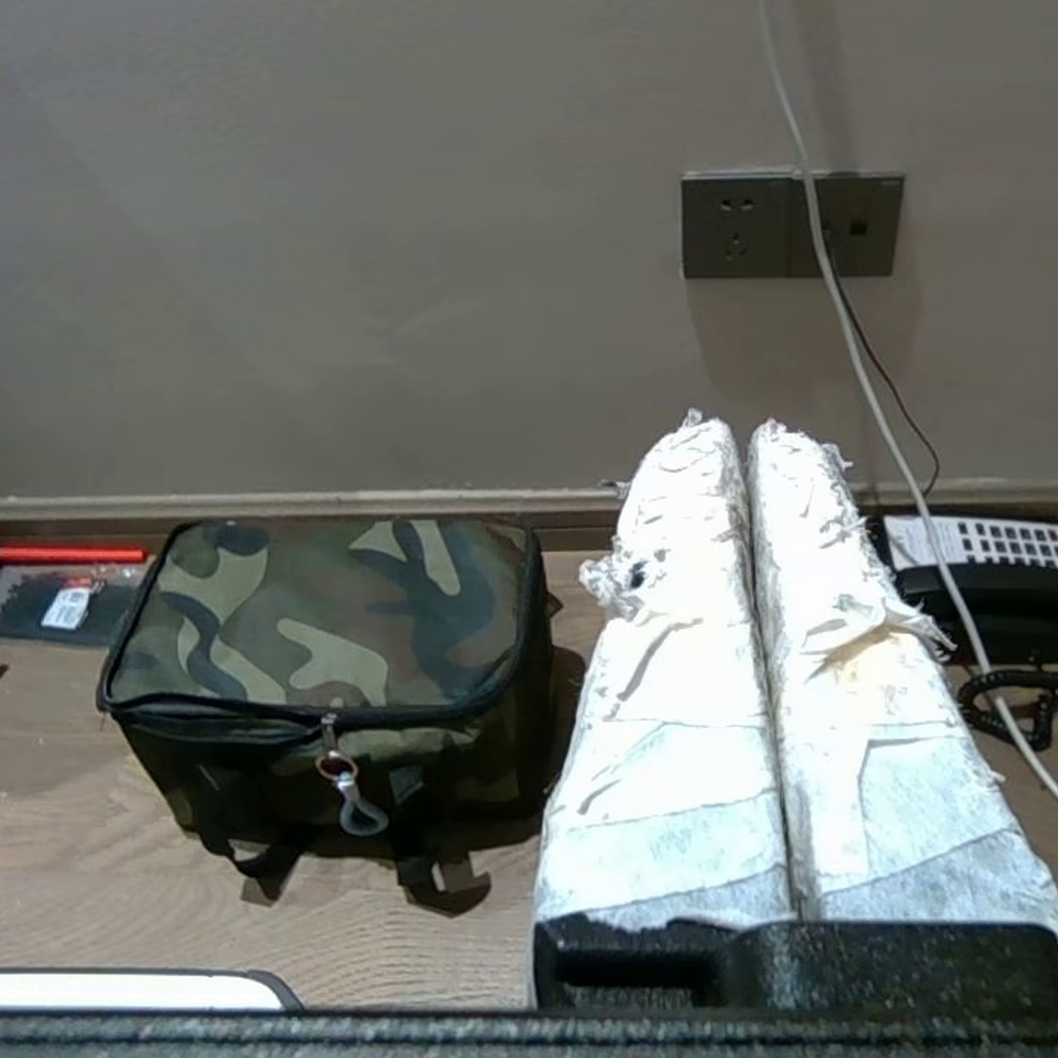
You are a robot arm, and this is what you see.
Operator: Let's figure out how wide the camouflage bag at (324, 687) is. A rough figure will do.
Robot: 33 centimeters wide.
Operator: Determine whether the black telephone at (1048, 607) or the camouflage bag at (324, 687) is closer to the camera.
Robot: The closer one is the camouflage bag.
